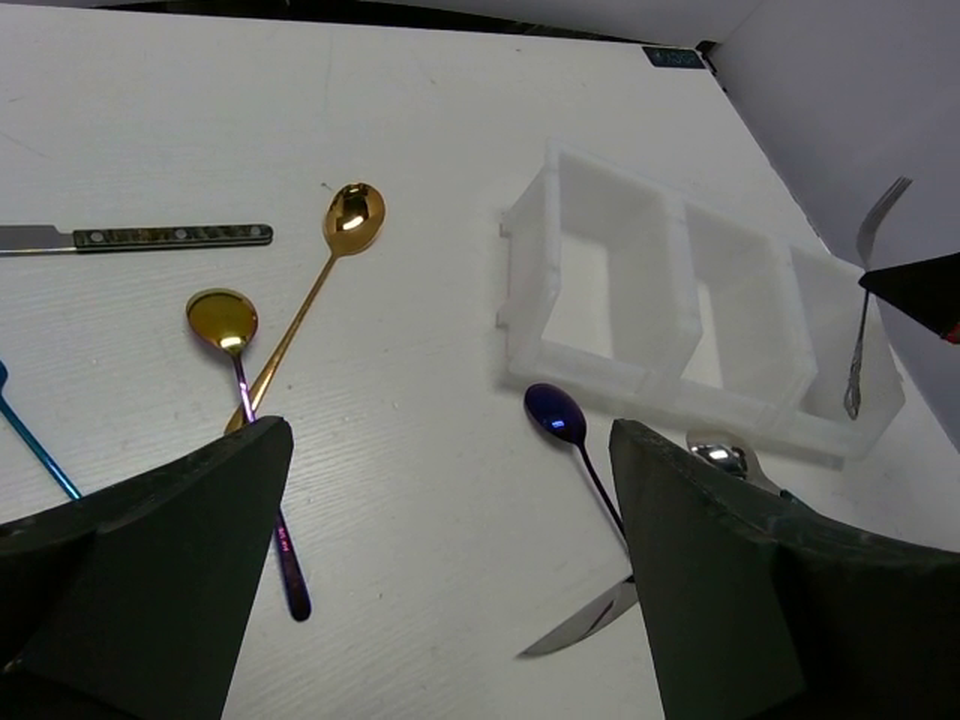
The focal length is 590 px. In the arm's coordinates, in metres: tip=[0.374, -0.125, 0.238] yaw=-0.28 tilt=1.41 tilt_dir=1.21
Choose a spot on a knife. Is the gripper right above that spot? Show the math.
Knife: at (128, 236)
Going straight down, the gripper lands at: (297, 569)
Gap right in the picture ≈ -0.132 m
Gap up in the picture ≈ 0.187 m
Picture right, in the arm's axes = (cos(yaw), sin(yaw)) = (cos(-0.28), sin(-0.28)) = (0.961, -0.276)
Picture up, in the arm's axes = (-sin(yaw), cos(yaw)) = (0.276, 0.961)
Move = gap right × picture right + gap up × picture up = -0.132 × (0.961, -0.276) + 0.187 × (0.276, 0.961) = (-0.075, 0.216) m
Goal = tip + move = (0.374, -0.125) + (-0.075, 0.216) = (0.299, 0.091) m
Length of the move = √((-0.075)² + 0.216²) = 0.229 m
Lined up (within 0.02 m)? 0.229 ≥ 0.02, so no
